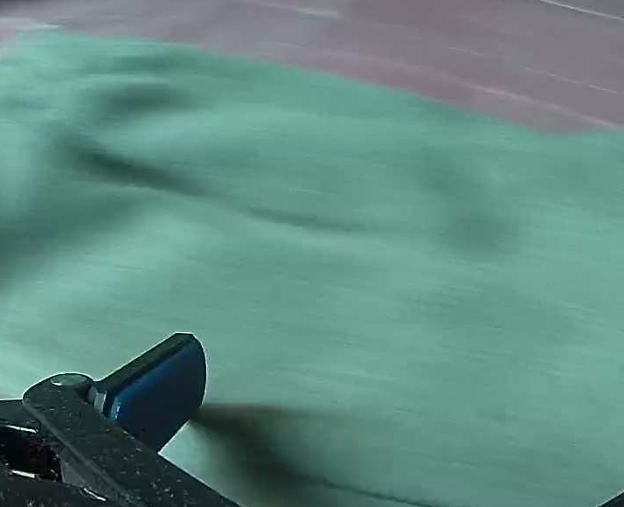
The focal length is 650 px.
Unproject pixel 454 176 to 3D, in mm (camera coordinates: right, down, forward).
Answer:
(64, -35, 289)

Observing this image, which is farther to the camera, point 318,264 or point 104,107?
point 104,107

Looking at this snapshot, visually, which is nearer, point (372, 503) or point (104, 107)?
point (372, 503)

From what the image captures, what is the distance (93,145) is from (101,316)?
9.8cm

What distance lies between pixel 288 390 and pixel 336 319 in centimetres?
3.5

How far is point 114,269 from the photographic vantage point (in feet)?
0.718

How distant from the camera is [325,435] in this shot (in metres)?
0.183

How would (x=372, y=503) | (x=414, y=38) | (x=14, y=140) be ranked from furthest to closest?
(x=414, y=38), (x=14, y=140), (x=372, y=503)

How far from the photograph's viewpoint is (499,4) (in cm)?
52.5

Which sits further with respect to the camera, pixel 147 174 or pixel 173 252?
pixel 147 174

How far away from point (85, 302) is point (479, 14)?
420 millimetres

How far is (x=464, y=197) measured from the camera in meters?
0.277

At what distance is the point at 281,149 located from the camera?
0.286m

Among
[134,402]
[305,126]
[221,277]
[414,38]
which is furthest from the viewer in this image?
[414,38]

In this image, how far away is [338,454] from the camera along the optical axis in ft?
0.586

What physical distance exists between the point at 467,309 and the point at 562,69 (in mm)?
286

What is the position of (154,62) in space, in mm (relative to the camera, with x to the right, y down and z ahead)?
(-84, -96, 322)

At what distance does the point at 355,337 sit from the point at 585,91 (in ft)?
0.967

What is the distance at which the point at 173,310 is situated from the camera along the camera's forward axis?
21.0 centimetres

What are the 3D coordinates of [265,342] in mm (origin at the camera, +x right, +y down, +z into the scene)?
(-15, 28, 207)

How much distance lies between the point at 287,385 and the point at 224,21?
32.9cm

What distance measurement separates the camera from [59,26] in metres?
0.417

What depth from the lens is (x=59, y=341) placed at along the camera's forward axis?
0.629 ft
